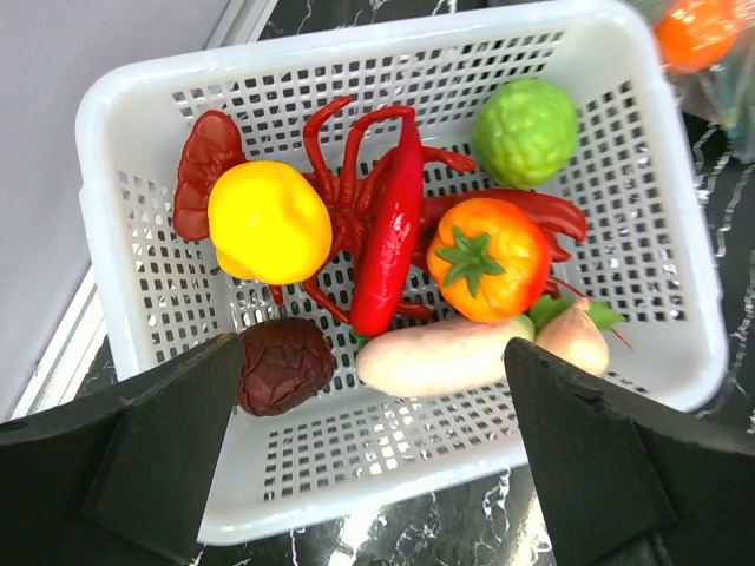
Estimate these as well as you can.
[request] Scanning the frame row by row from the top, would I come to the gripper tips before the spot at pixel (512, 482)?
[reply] Yes.
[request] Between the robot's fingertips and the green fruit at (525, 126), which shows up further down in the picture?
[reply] The robot's fingertips.
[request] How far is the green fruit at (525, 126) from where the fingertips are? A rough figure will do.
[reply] About 22 centimeters.
